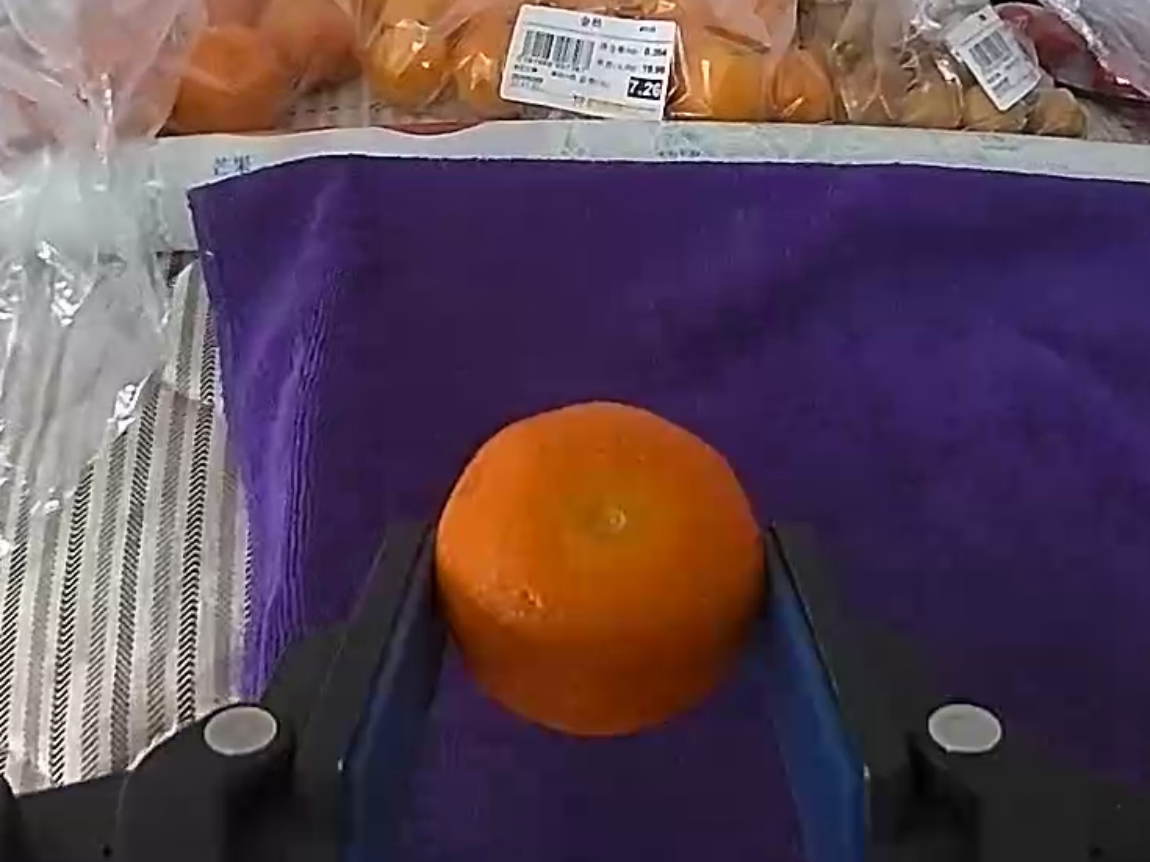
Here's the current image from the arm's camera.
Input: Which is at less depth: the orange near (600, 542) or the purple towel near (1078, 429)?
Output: orange
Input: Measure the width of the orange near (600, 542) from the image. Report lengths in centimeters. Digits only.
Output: 3.8
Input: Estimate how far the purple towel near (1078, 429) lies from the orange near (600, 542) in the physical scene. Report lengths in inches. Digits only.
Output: 8.0
